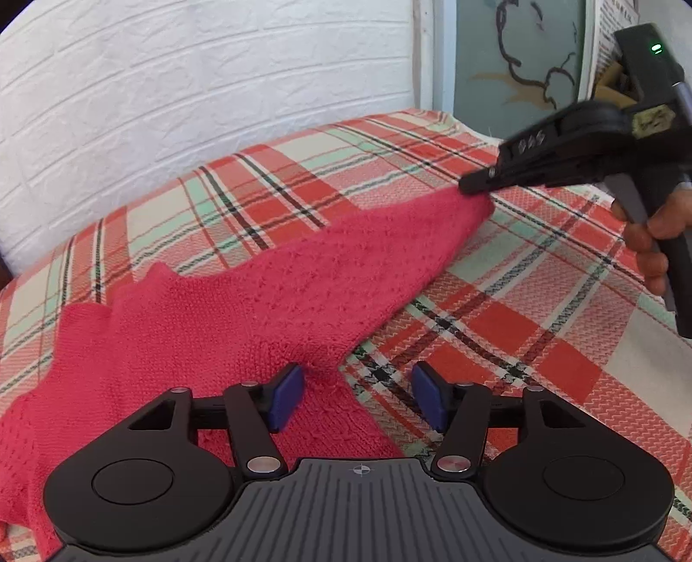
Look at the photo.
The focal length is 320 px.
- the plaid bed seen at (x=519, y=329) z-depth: 17.6cm
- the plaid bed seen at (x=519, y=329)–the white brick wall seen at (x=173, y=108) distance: 47.4cm
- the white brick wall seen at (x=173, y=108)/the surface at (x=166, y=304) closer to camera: the surface at (x=166, y=304)
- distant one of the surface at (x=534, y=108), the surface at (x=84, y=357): the surface at (x=534, y=108)
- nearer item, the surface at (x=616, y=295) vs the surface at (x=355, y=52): the surface at (x=616, y=295)
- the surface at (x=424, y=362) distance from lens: 13.4cm
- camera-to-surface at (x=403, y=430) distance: 13.9cm
